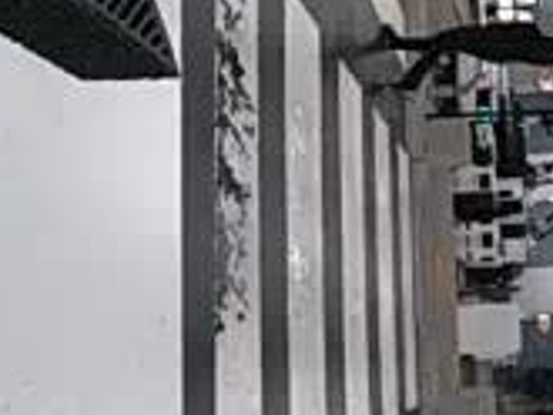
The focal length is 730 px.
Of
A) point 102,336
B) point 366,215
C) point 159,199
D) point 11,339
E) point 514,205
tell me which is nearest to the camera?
point 11,339

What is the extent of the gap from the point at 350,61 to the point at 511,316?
201.21 inches

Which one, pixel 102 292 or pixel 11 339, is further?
pixel 102 292

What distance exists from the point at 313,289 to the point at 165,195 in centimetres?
294.1

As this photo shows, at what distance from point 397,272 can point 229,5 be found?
3.282 meters

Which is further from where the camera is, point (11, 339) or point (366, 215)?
point (366, 215)

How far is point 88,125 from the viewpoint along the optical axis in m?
0.590

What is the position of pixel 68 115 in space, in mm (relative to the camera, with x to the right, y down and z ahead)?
(-143, -64, 569)

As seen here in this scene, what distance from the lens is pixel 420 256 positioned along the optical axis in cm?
686.2

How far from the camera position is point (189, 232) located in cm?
241.6

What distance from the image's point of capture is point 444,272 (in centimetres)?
753.3

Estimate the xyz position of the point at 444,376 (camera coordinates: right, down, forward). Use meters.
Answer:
(1.676, 1.708, 7.099)

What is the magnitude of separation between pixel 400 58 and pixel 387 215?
175.2cm

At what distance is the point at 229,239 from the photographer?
8.802ft

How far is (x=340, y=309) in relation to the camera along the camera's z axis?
401.1 centimetres

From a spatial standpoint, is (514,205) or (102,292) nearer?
(102,292)

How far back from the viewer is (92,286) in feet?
1.850

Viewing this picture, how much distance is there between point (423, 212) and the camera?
278.36 inches

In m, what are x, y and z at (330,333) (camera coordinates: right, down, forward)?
(0.284, 0.655, 3.787)

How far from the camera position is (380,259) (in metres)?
5.146

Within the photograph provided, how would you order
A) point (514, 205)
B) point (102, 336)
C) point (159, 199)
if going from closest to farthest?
point (102, 336)
point (159, 199)
point (514, 205)

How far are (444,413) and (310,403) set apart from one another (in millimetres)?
3476

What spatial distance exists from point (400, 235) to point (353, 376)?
6.421 feet
